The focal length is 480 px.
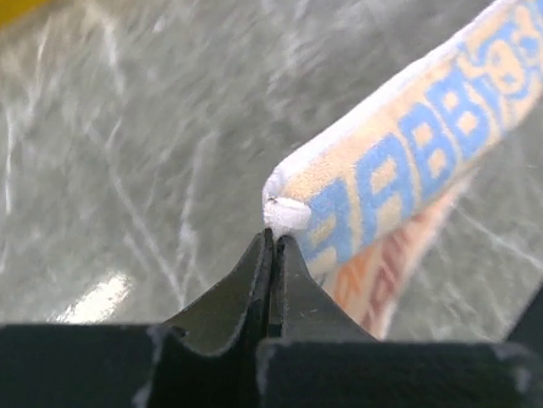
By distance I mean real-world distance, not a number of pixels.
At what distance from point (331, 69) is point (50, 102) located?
243 millimetres

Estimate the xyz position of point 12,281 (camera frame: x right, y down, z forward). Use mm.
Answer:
(-185, 55, 352)

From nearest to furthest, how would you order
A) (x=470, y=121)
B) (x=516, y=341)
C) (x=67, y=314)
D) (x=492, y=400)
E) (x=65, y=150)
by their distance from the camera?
(x=492, y=400)
(x=470, y=121)
(x=67, y=314)
(x=65, y=150)
(x=516, y=341)

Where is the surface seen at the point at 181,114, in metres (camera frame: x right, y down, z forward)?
(-0.076, -0.076, 0.404)

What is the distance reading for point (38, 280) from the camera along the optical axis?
35.5 cm

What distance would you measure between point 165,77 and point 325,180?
0.287 meters

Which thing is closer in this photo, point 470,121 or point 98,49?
point 470,121

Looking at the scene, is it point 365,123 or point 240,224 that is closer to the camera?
point 365,123

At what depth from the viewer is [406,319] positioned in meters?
0.403

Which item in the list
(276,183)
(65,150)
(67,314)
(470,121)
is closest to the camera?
(276,183)

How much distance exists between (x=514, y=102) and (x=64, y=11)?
1.205 ft

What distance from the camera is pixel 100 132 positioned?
0.387 m

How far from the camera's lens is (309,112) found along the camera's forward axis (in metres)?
0.428

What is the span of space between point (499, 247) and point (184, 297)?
11.36 inches

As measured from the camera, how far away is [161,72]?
1.343 feet

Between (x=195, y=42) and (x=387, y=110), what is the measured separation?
29.0 centimetres

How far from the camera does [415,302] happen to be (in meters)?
0.408

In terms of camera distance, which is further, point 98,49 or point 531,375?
point 98,49

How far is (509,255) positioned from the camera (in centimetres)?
43.6

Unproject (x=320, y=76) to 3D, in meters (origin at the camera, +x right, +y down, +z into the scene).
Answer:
(0.046, -0.119, 0.439)

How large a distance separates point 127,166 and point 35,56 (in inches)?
4.64

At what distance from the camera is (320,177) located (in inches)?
6.35

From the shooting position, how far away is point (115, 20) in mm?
412
